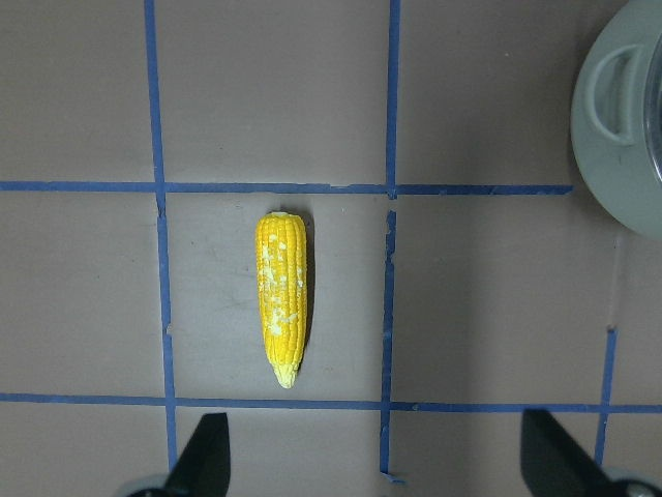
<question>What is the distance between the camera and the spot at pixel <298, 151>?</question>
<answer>Approximately 49 cm.</answer>
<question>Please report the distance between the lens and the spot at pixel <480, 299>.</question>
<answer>Approximately 51 cm.</answer>
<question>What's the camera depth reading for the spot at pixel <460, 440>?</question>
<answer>Approximately 54 cm.</answer>
